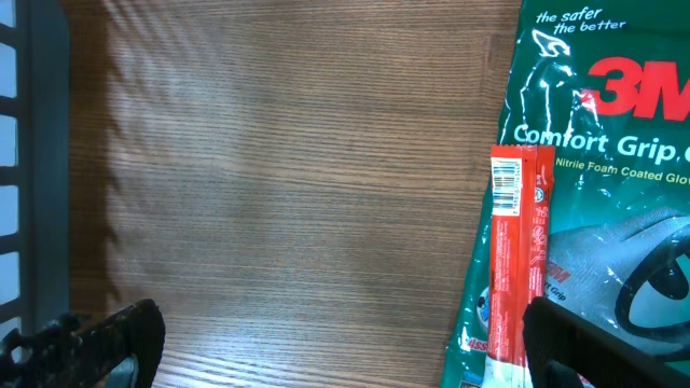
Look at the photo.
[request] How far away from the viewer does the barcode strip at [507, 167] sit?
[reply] 7.6 inches
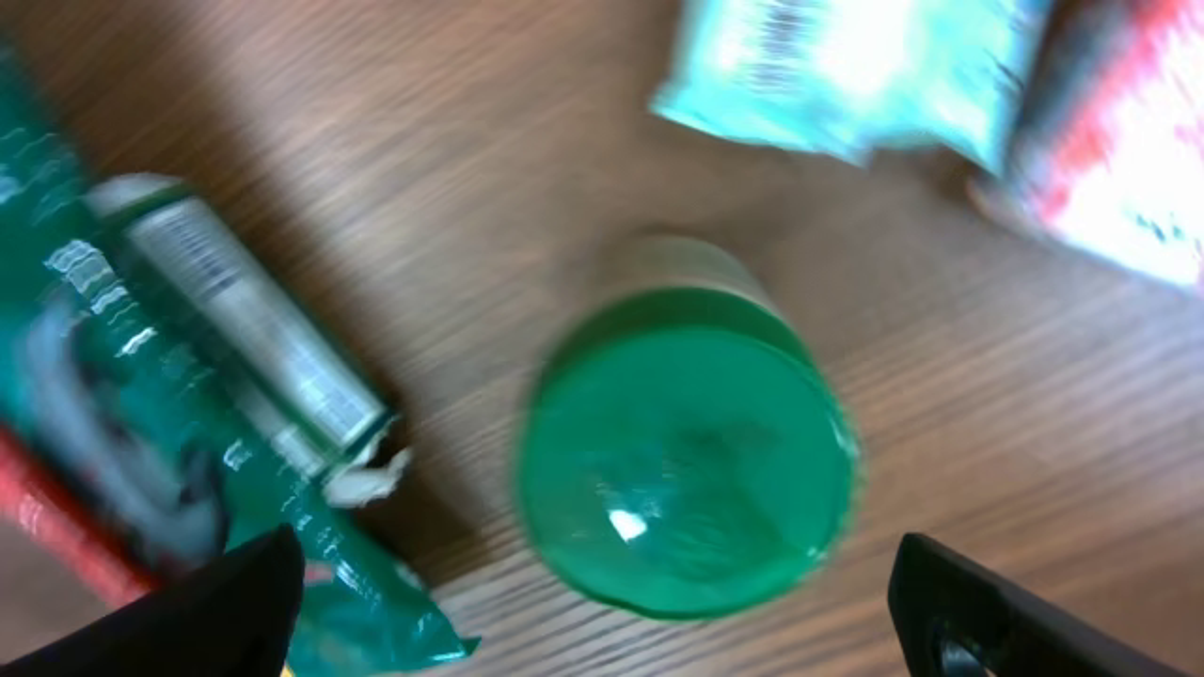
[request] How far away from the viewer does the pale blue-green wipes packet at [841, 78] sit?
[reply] 5.5 inches
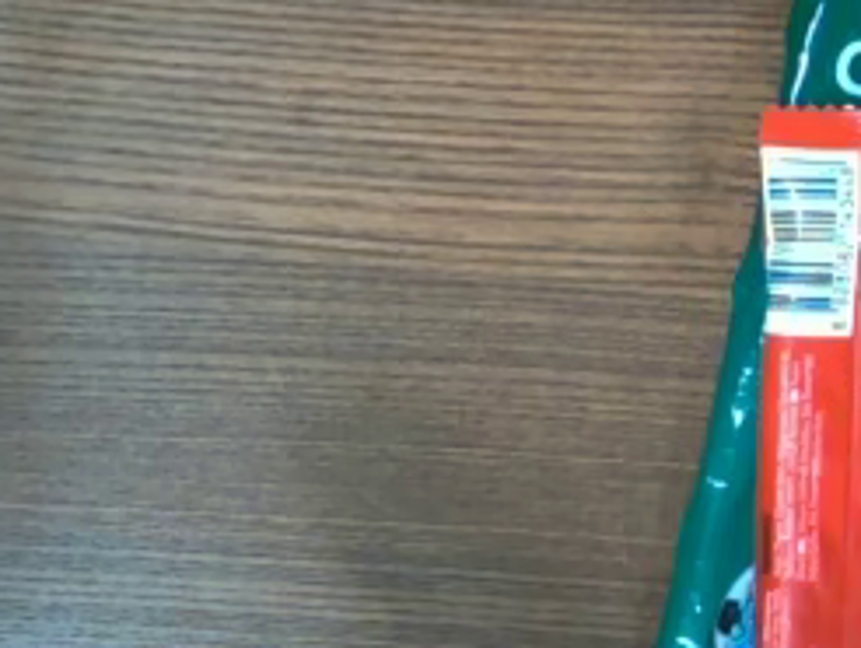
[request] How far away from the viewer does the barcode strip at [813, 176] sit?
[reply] 7.6 inches
